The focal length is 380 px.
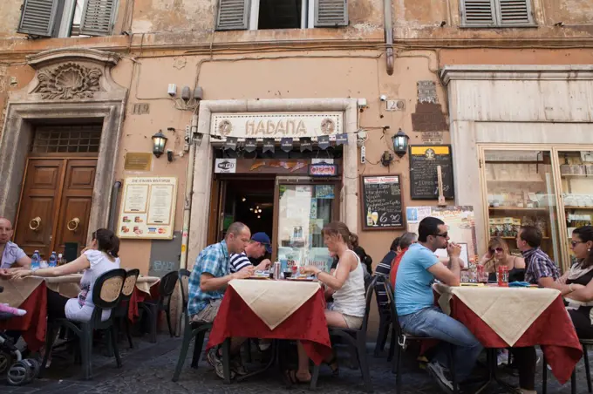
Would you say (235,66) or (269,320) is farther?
(235,66)

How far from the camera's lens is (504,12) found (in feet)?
22.0

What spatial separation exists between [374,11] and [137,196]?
521 centimetres

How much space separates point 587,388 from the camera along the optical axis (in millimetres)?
3283

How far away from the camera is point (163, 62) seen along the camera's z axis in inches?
272

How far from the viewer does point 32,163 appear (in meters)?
7.12

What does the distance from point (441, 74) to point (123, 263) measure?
608 centimetres

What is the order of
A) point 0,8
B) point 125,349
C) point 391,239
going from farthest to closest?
point 0,8, point 391,239, point 125,349

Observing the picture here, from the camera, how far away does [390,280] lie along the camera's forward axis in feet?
12.6

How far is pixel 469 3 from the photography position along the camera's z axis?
22.2ft

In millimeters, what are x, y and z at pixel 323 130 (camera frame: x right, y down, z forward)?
(456, -1107, 6352)

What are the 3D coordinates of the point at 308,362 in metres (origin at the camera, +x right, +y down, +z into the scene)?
(0.10, 1.42, 3.30)

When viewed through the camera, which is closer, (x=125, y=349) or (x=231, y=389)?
(x=231, y=389)

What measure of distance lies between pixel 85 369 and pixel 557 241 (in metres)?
6.34

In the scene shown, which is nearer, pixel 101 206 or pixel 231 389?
pixel 231 389

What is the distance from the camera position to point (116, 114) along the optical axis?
671cm

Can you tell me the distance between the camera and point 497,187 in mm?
6023

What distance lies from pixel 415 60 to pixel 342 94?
139cm

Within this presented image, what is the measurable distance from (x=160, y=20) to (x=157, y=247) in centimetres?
418

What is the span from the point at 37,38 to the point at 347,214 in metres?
6.70

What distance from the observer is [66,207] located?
268 inches

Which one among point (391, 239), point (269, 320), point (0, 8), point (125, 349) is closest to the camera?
point (269, 320)

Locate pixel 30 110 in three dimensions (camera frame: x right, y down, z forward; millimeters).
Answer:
(-4829, -1573, 6941)
